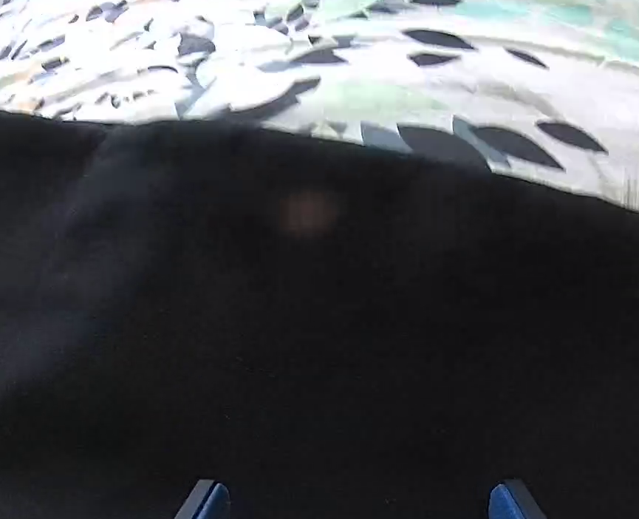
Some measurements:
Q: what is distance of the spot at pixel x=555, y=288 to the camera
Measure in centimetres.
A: About 12.5 cm.
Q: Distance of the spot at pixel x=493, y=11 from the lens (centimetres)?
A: About 23.2 cm.
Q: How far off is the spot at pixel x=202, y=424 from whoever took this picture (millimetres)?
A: About 120 mm.
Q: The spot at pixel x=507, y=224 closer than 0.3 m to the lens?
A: Yep.
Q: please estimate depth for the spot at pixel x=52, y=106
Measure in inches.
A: About 9.3 in.
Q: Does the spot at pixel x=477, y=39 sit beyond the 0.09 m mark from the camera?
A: Yep.
